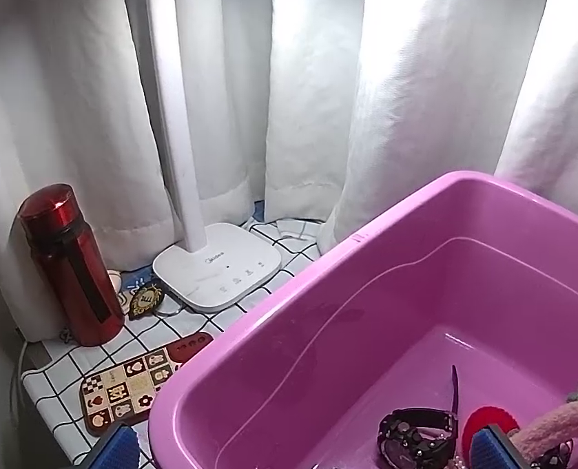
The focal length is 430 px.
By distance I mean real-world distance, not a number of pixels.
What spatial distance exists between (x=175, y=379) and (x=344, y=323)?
0.141 m

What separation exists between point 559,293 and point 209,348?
0.324m

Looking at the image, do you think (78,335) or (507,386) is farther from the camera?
(78,335)

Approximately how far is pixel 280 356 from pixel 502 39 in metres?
0.345

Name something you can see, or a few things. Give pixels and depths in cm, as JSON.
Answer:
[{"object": "pink plastic tub", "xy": [237, 358], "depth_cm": 21.6}, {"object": "black watch", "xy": [413, 439], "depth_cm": 29.1}, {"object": "patterned flat case", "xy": [137, 389], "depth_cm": 39.6}, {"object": "white desk lamp", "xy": [216, 268], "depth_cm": 53.3}, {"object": "red flask", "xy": [71, 265], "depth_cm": 39.4}]

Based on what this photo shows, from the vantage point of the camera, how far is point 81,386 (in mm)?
400

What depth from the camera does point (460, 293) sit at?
0.418 metres

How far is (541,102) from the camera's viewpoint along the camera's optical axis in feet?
0.979

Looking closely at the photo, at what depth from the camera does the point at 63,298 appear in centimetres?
41.1

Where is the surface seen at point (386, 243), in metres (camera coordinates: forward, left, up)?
(0.306, -0.072, -0.006)

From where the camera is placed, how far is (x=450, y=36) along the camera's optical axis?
1.045 feet

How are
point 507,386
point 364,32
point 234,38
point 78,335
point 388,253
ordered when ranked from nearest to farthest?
point 388,253 < point 364,32 < point 507,386 < point 78,335 < point 234,38

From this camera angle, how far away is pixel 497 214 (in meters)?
0.363

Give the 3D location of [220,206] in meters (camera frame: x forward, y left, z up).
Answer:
(0.596, 0.097, 0.041)

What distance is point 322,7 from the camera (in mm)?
427

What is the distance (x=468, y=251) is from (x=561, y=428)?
195mm

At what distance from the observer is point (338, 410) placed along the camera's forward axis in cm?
35.0

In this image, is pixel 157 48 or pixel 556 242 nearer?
pixel 556 242
